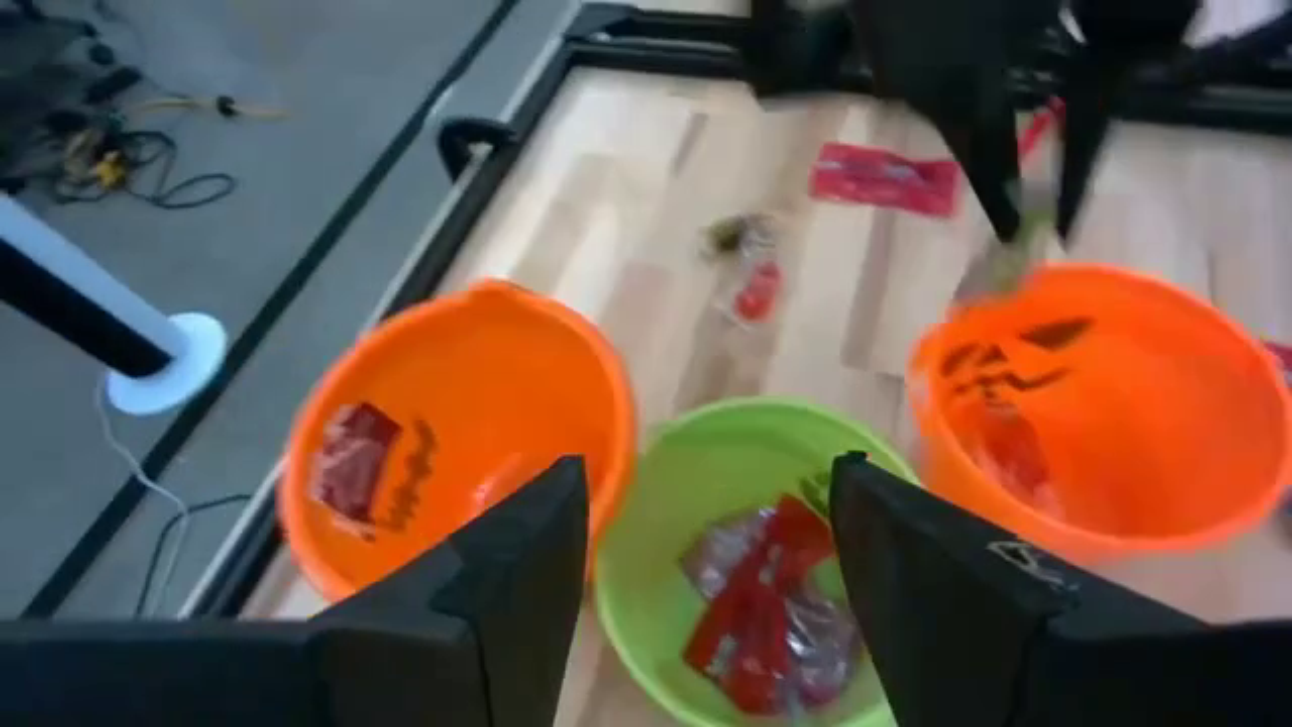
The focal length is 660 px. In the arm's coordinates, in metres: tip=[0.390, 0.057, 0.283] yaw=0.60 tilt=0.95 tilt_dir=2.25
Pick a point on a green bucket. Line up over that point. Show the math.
Green bucket: at (687, 485)
Going straight down, the gripper lands at: (737, 700)
Error right in the picture ≈ -0.019 m
Error up in the picture ≈ 0.099 m
Picture right, in the arm's axes = (cos(yaw), sin(yaw)) = (cos(0.60), sin(0.60)) = (0.825, 0.565)
Picture up, in the arm's axes = (-sin(yaw), cos(yaw)) = (-0.565, 0.825)
Move = error right × picture right + error up × picture up = -0.019 × (0.825, 0.565) + 0.099 × (-0.565, 0.825) = (-0.072, 0.071) m
New position = tip + move = (0.390, 0.057) + (-0.072, 0.071) = (0.318, 0.128) m
Distance to move = √((-0.072)² + 0.071²) = 0.101 m
Lined up already (within 0.02 m)? 0.101 ≥ 0.02, so no
